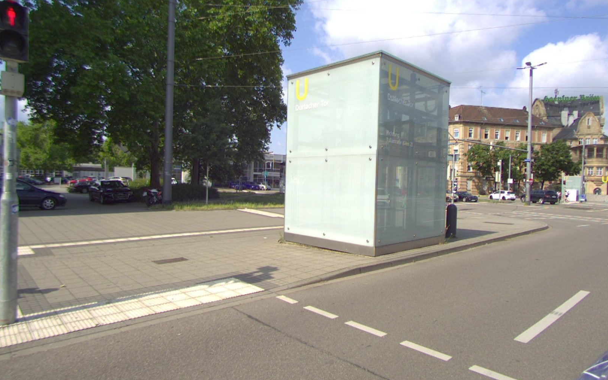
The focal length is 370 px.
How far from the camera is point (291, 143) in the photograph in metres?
9.22

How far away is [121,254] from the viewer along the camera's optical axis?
7.77 meters

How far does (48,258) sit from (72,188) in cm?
4102

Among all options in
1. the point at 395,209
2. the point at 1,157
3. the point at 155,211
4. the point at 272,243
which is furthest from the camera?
the point at 1,157

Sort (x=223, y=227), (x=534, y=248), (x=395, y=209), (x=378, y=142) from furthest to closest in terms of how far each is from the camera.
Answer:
(x=223, y=227) > (x=534, y=248) > (x=395, y=209) > (x=378, y=142)

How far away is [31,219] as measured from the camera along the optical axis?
12.5 meters

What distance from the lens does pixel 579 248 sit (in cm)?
1026

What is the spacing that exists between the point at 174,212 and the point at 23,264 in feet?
30.3

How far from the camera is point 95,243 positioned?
29.2 ft

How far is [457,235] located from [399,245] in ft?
13.9

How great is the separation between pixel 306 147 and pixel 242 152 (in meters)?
33.2

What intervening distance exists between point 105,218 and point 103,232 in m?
3.57

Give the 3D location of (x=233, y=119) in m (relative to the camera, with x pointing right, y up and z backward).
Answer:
(-6.77, 6.54, -35.95)

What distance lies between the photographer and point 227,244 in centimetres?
934

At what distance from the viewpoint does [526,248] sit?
10.1 m

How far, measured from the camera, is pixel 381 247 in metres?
7.84

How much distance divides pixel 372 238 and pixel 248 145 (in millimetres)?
27417

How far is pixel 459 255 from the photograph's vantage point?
8.74 meters

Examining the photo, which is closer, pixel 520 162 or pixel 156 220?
pixel 156 220

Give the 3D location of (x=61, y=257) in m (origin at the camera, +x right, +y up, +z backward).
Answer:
(-4.94, -1.32, -7.50)

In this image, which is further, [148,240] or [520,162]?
[520,162]

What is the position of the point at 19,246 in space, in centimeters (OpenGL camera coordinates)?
(-631, -121, -812)

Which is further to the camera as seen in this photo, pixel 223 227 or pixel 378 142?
pixel 223 227
